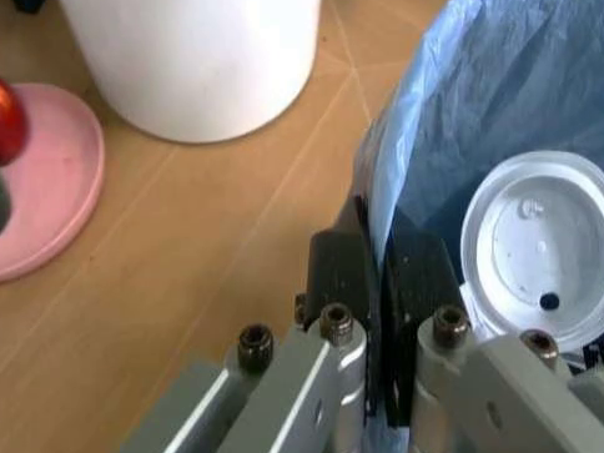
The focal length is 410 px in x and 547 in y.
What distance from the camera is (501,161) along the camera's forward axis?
21.7 centimetres

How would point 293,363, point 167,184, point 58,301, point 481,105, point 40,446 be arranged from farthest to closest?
point 167,184, point 58,301, point 40,446, point 481,105, point 293,363

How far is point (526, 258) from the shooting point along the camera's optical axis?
21.9 centimetres

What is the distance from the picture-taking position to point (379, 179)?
114 mm

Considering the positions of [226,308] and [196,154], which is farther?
[196,154]

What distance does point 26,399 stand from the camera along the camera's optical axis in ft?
1.40

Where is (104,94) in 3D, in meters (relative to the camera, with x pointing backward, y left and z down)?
(-0.558, 0.262, -0.133)

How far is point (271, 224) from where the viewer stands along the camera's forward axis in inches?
20.53

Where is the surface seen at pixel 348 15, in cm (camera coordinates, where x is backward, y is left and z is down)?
(-69.0, -8.3, -27.5)

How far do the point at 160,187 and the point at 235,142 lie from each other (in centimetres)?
10.8

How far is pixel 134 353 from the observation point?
0.45m

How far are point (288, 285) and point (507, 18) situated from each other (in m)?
0.36

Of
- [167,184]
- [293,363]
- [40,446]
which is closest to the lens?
[293,363]

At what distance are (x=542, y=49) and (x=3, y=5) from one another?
751mm

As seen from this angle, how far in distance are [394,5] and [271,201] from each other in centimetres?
38.7

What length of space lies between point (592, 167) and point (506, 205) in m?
0.05

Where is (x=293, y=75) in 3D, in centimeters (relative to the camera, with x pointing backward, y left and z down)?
(-56.4, 1.0, -15.8)

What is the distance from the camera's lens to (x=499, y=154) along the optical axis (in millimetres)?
213

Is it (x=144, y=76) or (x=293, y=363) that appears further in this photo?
(x=144, y=76)

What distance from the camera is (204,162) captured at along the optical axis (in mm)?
552

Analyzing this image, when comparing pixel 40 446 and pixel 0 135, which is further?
pixel 0 135

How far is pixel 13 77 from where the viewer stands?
23.17 inches

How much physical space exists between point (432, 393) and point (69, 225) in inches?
19.35
